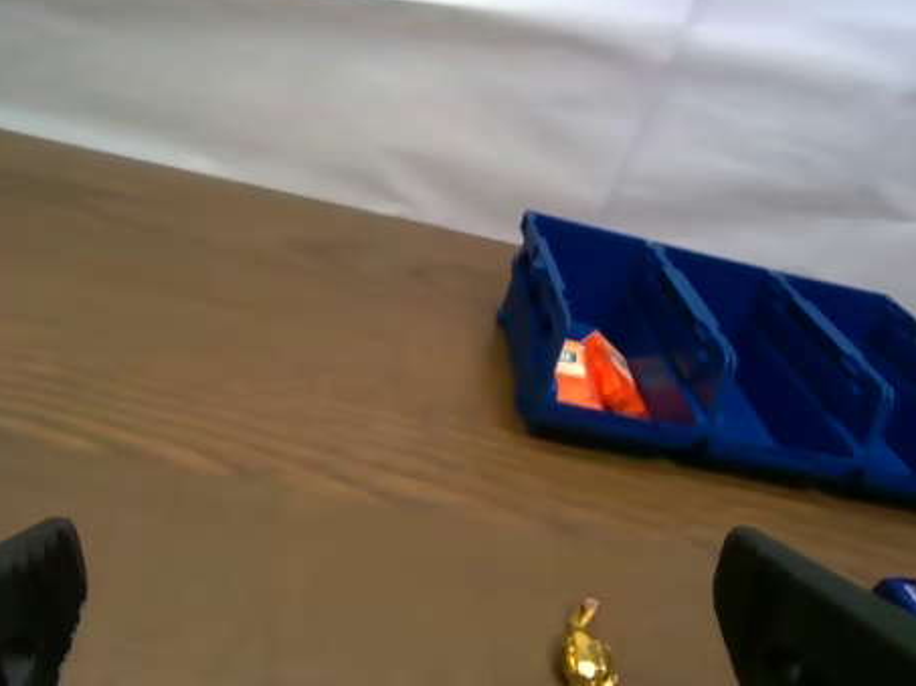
Q: In order to align with the gold candy, should the arm translate left or right?
A: It's right for the gold candy.
Q: How far must the end effector move forward until its tips are level with the gold candy (centimeters)?
A: 11.1 cm in the pointing direction.
Q: For the hand to aim right at the gold candy, up or down according to its camera?
A: Head down to aim at the gold candy.
